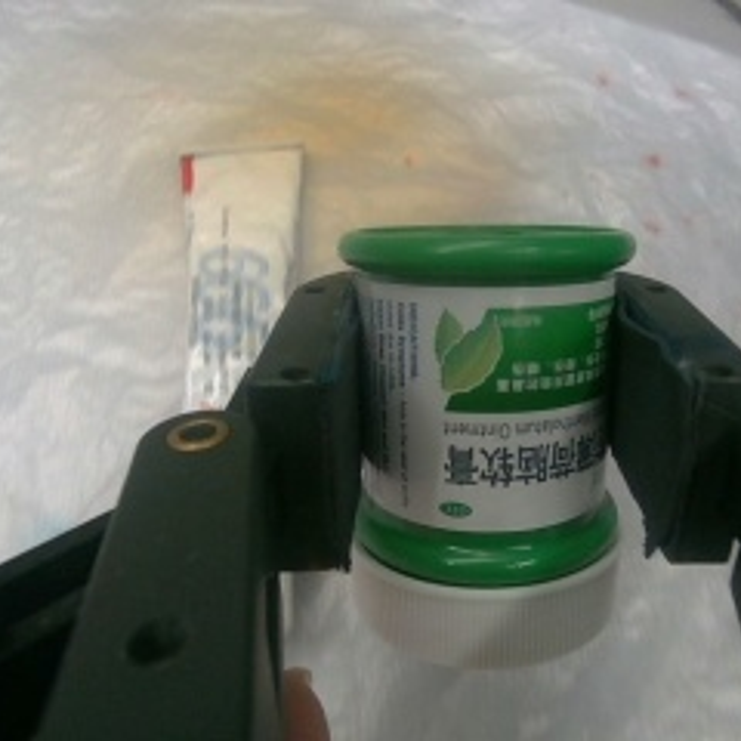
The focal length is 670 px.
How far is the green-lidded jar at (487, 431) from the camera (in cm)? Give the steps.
Physical span ~ 5.0 cm
Endpoints: (487, 226), (487, 646)
Apparent span = 646 - 226 = 420 px
Depth = focal length * physical span / apparent span = 670 * 5.0 / 420 = 8.0 cm
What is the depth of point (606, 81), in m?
0.22
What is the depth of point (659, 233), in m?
0.18
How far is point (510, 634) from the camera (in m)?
0.08
